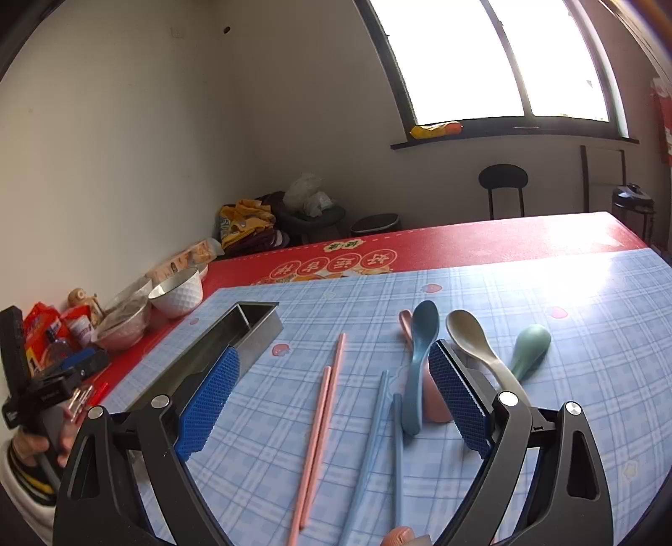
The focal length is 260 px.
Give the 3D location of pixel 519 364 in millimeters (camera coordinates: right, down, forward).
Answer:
(165, 75, 175)

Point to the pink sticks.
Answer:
(324,424)

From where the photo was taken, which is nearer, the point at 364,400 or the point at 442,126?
the point at 364,400

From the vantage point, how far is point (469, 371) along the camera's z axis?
3.25 inches

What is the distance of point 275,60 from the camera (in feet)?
3.403

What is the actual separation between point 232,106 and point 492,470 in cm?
166.2

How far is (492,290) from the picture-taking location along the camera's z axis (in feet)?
0.969

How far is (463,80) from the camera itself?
35.40 inches

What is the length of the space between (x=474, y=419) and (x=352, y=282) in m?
0.373

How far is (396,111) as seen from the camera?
1015mm

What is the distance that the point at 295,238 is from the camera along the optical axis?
1.170m

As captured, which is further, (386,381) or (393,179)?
(393,179)

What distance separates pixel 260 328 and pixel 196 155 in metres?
1.064

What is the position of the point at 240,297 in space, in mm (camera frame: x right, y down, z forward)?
(-189, 38, 518)

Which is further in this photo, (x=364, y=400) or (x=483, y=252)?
(x=483, y=252)

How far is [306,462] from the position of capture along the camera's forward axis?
171mm

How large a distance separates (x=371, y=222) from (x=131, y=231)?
103.5 centimetres

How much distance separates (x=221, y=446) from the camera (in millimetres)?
202
